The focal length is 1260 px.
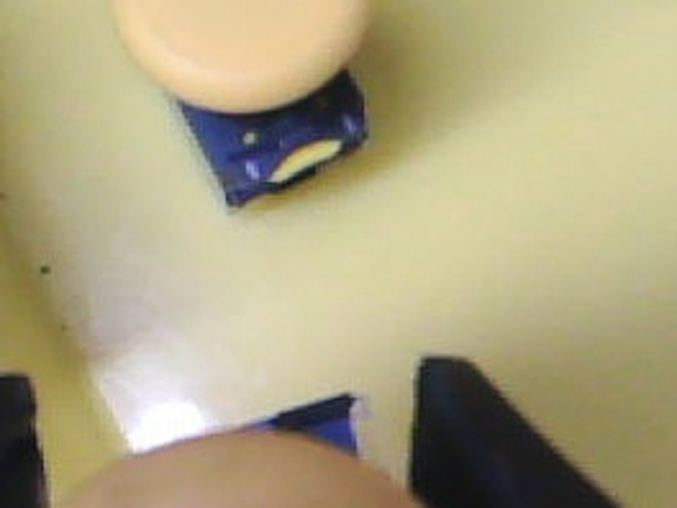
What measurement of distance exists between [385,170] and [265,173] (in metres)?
0.05

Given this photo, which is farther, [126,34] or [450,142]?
[450,142]

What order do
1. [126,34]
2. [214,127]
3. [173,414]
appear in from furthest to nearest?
1. [173,414]
2. [214,127]
3. [126,34]

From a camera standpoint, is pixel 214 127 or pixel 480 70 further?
pixel 480 70

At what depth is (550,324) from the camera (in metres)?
0.25

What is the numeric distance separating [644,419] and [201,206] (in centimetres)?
9.2

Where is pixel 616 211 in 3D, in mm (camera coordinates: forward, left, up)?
(251, -53, 9)

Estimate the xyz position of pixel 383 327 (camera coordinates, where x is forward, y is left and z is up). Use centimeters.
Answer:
(24.5, -0.8, -1.4)

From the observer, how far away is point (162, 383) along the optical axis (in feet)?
0.79

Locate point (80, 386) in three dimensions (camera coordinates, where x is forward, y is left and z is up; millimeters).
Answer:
(239, 49, -25)

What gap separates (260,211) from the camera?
0.25m

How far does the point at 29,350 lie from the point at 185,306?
0.03 meters

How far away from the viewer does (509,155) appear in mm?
252

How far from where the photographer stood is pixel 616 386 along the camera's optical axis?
24.5 centimetres

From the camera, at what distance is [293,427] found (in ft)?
0.54

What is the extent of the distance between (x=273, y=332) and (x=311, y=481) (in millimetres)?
152

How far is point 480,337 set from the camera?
0.25 metres

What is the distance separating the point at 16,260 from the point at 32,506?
0.486ft

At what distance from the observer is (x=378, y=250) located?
248 millimetres

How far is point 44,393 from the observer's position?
0.11 m

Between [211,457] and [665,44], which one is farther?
[665,44]

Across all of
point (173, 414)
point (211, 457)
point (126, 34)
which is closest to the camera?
point (211, 457)

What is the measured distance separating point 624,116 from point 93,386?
0.12 meters
